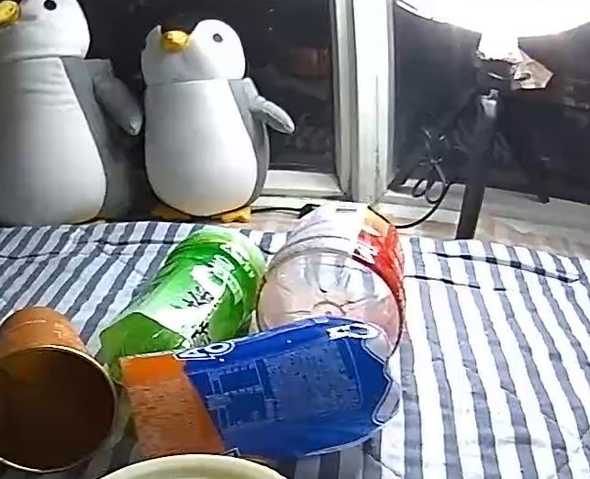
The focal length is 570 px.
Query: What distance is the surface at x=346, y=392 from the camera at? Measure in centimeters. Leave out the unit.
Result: 24.6
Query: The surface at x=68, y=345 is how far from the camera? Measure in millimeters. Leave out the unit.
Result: 252
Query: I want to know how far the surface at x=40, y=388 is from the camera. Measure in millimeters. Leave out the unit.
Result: 267
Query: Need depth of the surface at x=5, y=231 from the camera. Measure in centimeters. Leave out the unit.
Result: 53.8
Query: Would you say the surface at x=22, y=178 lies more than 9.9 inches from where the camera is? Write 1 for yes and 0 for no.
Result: 1
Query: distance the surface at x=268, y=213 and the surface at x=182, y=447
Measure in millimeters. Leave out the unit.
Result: 400
